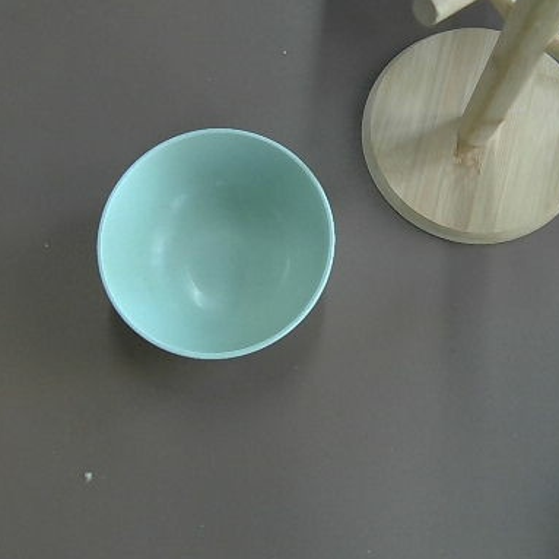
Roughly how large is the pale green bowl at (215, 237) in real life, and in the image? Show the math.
Real span ~ 13.3 cm
Opposite edges: (98, 243), (333, 243)
Apparent span = 333 - 98 = 235 px
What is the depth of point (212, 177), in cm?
41.6
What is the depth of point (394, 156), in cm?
44.1
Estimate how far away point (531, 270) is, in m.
0.436
